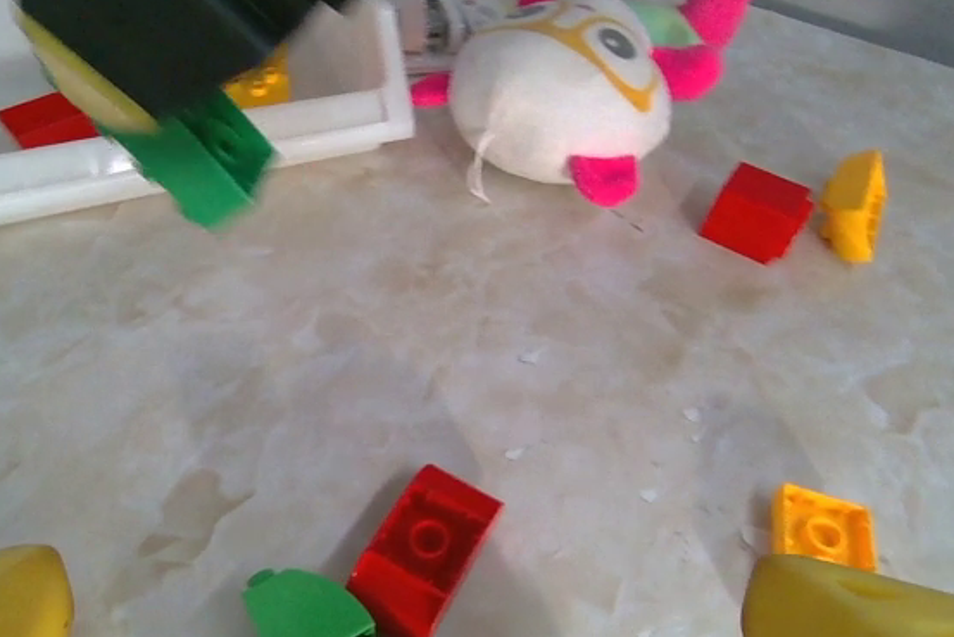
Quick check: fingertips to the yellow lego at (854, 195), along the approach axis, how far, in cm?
Around 27.2 cm to go.
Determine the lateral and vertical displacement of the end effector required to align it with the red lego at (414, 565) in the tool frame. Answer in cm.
Move the gripper 0.3 cm right and 9.4 cm down.
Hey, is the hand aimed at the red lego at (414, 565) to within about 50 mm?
nope
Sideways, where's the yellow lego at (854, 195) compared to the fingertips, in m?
Should be 0.228 m right.
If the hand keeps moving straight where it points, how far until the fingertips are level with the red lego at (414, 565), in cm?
10.0 cm more.
